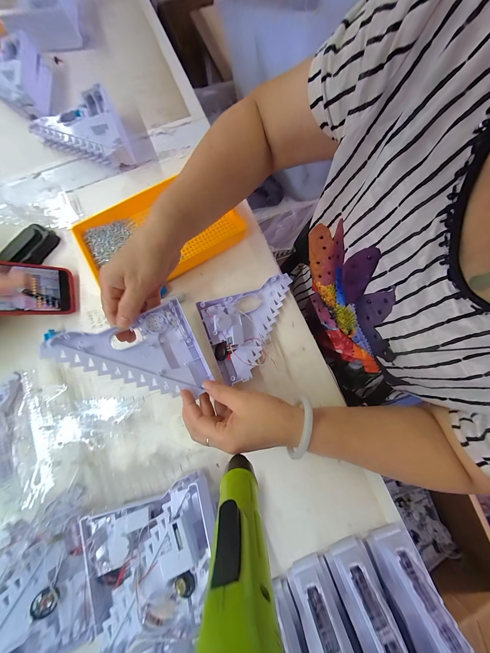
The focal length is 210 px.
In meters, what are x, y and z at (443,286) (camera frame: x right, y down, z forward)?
(0.177, -0.036, 0.188)

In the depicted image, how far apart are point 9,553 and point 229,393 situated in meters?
0.316

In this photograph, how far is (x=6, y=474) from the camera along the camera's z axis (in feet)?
0.901

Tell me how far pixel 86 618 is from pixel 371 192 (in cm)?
57.8

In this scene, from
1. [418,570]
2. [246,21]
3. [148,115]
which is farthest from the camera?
[246,21]

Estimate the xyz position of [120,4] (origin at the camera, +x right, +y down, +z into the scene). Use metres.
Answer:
(-0.276, -0.713, 0.466)

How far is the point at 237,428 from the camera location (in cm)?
22.3

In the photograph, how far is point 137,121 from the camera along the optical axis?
0.416 m

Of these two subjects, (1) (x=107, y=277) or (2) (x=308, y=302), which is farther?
(2) (x=308, y=302)

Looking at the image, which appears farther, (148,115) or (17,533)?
(148,115)

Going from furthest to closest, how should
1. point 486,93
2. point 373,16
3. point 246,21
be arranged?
point 246,21 → point 373,16 → point 486,93

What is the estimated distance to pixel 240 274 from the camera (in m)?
0.365

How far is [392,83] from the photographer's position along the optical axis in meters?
0.168

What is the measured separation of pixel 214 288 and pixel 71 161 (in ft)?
1.255

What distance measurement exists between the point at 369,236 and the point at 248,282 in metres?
0.189

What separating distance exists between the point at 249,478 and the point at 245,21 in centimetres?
110.4

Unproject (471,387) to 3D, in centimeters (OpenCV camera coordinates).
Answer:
(21.4, 5.7, 19.9)

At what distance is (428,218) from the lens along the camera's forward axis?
0.183 metres

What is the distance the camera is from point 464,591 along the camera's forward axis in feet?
1.736

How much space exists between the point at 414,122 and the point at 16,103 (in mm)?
657

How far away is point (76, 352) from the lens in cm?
24.6

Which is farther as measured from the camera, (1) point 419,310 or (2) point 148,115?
(2) point 148,115

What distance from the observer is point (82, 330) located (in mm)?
346
